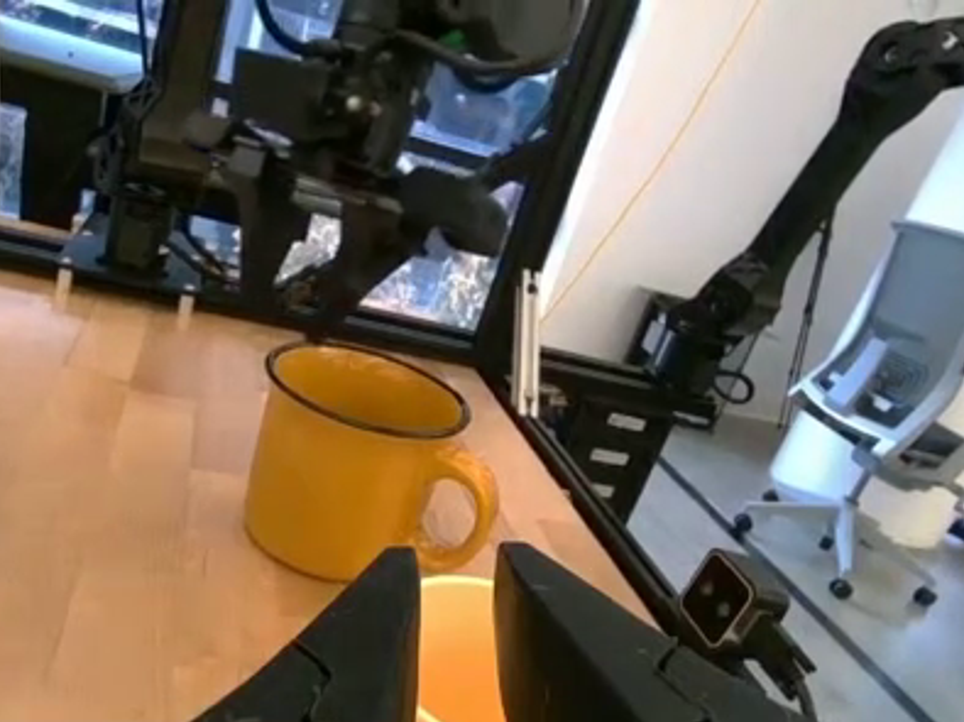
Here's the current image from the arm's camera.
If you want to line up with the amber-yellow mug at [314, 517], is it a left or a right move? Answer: Left.
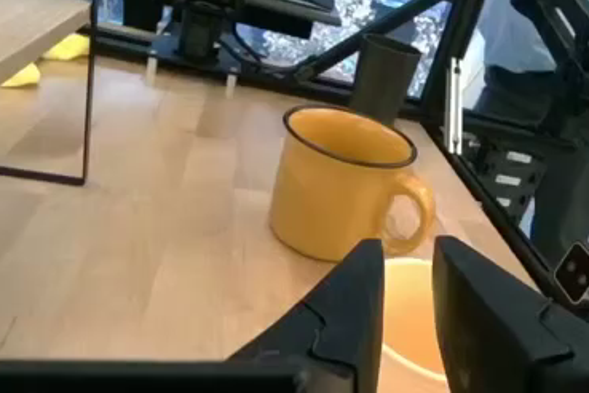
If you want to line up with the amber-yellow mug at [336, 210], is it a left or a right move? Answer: Left.
